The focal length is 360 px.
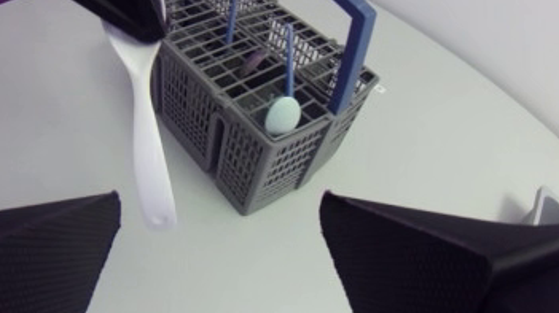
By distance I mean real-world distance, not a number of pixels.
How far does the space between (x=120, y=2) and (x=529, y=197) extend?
57.8 cm

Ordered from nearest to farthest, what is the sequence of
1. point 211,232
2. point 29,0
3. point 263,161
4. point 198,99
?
point 263,161 → point 198,99 → point 211,232 → point 29,0

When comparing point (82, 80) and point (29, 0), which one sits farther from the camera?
point (29, 0)

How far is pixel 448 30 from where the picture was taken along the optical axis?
65.8 centimetres

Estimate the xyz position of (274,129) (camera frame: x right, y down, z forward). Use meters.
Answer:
(-0.003, -0.020, 0.269)

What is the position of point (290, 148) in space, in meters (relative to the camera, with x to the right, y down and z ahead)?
(0.009, -0.006, 0.291)

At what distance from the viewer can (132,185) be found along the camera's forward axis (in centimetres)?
33.8

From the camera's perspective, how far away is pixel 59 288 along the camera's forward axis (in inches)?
2.48

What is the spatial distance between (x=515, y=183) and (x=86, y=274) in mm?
569

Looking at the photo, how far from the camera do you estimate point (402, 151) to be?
1.489 ft

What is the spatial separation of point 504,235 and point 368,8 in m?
0.209

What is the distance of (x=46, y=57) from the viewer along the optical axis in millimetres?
410

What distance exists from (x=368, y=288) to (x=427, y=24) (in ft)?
2.390

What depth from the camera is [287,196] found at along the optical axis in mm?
376

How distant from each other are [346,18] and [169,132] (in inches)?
16.60

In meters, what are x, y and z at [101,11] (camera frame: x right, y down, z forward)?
(-0.067, -0.054, 0.117)

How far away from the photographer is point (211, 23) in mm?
333

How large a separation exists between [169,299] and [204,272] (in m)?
0.040

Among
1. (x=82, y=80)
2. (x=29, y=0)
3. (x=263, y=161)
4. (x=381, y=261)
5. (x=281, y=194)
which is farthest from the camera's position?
(x=29, y=0)

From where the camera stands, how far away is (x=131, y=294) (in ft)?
0.903

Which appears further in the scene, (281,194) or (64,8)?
(64,8)

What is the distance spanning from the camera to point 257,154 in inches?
11.25

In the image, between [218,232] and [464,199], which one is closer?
[218,232]
